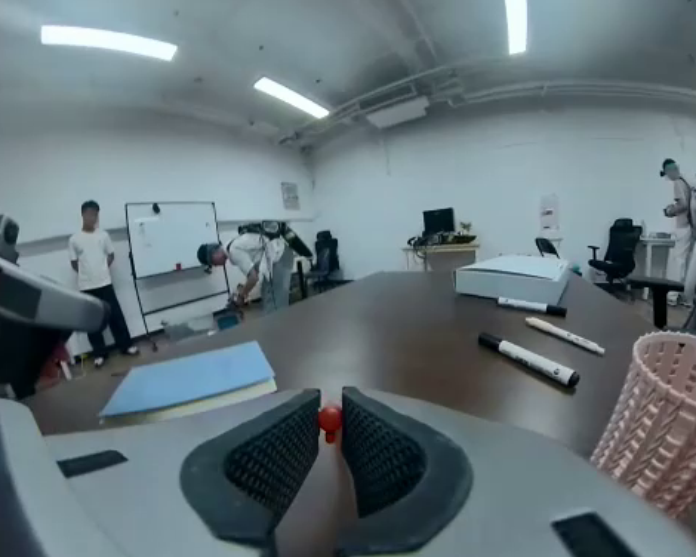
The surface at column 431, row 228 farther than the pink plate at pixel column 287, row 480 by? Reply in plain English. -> I can't find the pink plate in this picture.
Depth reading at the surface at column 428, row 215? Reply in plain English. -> About 10.2 feet.
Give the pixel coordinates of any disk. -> No disk in view, so I can't say.
